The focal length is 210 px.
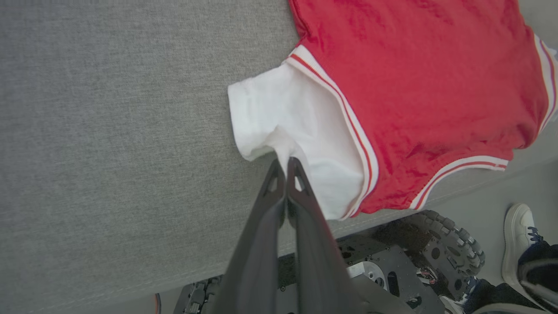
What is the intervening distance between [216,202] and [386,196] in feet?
0.480

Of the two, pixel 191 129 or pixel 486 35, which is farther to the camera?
pixel 486 35

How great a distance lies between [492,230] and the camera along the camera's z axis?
709 mm

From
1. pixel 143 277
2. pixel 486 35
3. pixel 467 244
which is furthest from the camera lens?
pixel 467 244

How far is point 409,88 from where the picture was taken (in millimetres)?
191

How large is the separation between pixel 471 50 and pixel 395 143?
16.6cm

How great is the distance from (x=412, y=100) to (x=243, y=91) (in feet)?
0.493

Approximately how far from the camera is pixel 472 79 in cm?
21.8

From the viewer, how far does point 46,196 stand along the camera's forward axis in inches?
4.87

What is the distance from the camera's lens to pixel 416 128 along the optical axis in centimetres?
17.9

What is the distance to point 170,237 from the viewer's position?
0.149 metres

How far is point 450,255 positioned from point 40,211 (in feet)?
2.056

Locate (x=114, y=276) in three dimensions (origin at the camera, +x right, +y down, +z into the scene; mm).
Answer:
(-114, 89, 143)

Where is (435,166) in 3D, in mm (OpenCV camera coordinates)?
(157, 16, 207)

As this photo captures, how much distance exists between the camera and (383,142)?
16.5 centimetres

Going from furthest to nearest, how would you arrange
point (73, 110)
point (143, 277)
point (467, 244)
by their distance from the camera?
point (467, 244), point (143, 277), point (73, 110)

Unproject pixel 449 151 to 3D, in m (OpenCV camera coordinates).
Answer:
(0.173, 0.002, 0.208)

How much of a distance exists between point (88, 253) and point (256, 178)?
0.122m

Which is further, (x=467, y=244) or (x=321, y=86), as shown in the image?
(x=467, y=244)

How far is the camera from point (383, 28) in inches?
7.31

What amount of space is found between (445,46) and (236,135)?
22.8cm

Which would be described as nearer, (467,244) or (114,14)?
(114,14)

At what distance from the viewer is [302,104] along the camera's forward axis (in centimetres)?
15.1
